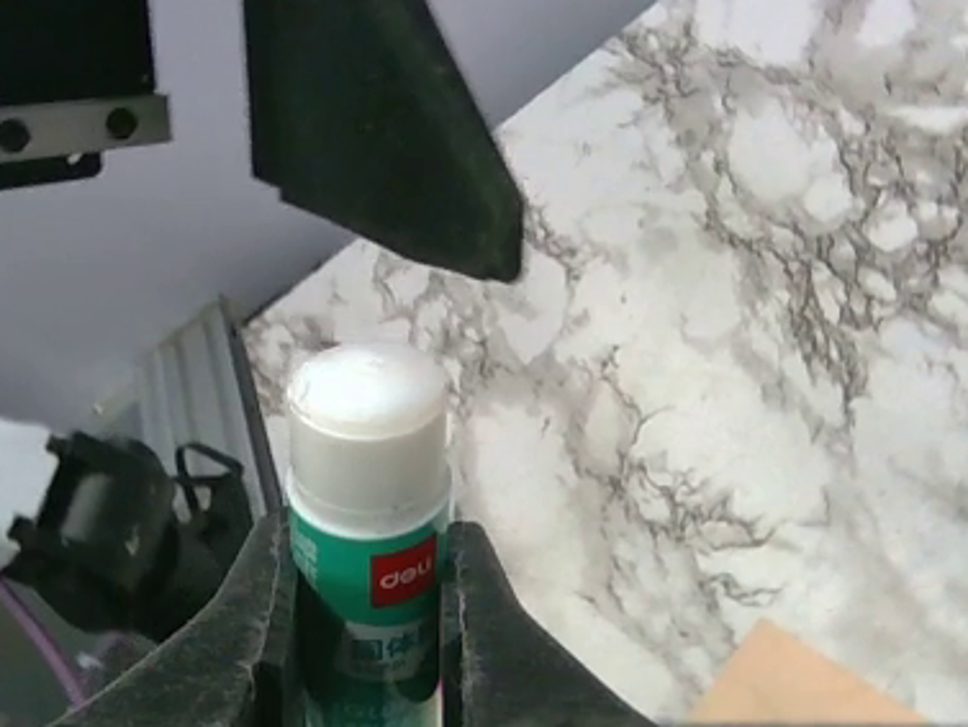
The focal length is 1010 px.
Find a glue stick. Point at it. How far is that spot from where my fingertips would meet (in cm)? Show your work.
Where the fingertips would meet: at (392, 543), depth ≈ 14.9 cm
Glue stick: at (368, 479), depth ≈ 10.7 cm
Ahead = object depth - fingertip depth = 10.7 - 14.9 = -4.2 cm
Right of the fingertips ≈ -0.1 cm
Down from the fingertips ≈ -1.2 cm
Distance = √(ahead² + right² + down²) = √((-4.2)² + (-0.1)² + (-1.2)²) = 4.4 cm
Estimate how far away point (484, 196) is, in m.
0.139
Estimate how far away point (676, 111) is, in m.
0.616
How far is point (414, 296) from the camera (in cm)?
66.4
